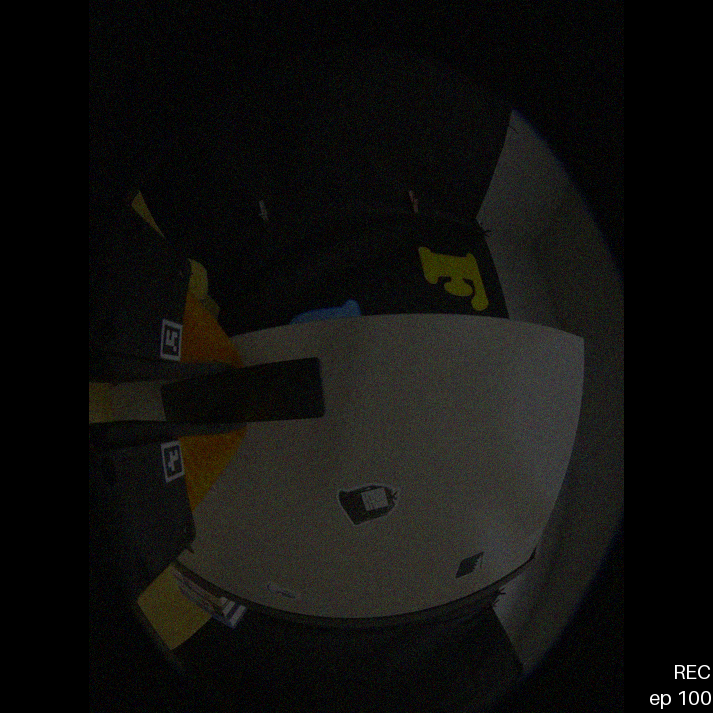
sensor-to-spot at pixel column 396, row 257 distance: 35.0 inches
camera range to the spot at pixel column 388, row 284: 33.7 inches
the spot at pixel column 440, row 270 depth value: 34.6 inches
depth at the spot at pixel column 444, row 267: 34.9 inches
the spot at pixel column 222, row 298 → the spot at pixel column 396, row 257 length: 31.3 inches
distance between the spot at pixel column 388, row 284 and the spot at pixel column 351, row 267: 6.6 inches
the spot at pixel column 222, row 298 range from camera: 32.2 inches
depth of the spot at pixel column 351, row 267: 34.5 inches
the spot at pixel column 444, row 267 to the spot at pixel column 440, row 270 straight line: 1.4 inches
